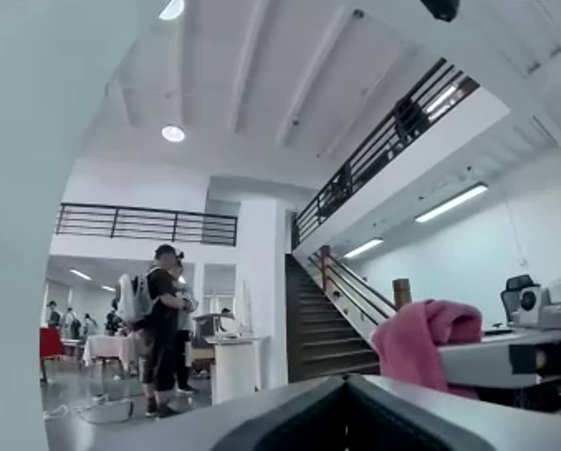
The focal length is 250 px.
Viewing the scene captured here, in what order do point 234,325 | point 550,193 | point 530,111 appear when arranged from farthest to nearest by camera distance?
point 234,325 → point 550,193 → point 530,111

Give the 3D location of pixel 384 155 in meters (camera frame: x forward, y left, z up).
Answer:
(3.636, -1.571, 1.145)

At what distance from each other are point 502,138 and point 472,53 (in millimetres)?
1465

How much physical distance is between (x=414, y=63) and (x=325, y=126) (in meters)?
3.07

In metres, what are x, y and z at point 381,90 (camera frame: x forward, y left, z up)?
(5.532, -2.295, 3.416)

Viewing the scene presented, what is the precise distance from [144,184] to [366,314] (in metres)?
6.16

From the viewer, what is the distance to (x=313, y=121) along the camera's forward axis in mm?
6952

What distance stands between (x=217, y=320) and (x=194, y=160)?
4785mm

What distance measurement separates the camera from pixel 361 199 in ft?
12.40

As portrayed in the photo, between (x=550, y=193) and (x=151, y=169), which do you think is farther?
(x=151, y=169)

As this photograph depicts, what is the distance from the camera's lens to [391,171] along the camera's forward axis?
307.0 cm

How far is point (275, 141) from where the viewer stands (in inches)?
308.87

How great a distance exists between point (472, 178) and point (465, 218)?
624 mm

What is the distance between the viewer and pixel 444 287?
3228mm

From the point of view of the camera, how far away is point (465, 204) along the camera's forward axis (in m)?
3.06

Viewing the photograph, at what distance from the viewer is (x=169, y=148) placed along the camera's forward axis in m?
6.95

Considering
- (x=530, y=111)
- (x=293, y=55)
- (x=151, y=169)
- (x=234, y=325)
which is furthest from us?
(x=151, y=169)

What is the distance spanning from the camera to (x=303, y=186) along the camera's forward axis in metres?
7.90

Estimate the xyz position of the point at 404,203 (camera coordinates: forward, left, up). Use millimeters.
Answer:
(3335, -1777, 369)

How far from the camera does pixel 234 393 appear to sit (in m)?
1.53

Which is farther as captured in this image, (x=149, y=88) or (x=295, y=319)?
(x=149, y=88)

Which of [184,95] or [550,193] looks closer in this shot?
[550,193]

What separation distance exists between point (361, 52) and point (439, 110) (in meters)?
3.20
